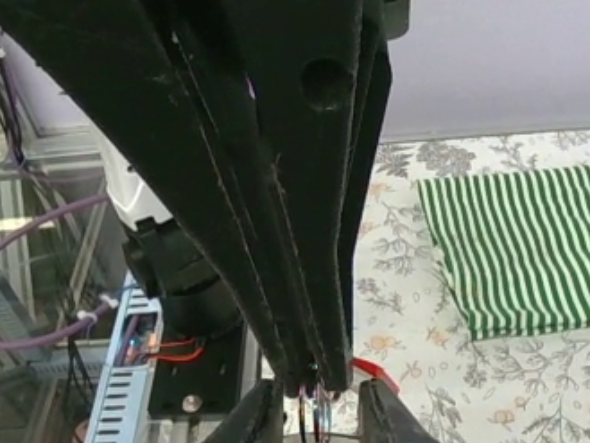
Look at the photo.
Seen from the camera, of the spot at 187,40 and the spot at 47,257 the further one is the spot at 47,257.
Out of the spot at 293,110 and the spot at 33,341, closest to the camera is the spot at 293,110.
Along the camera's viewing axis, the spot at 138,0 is 94 millimetres out.
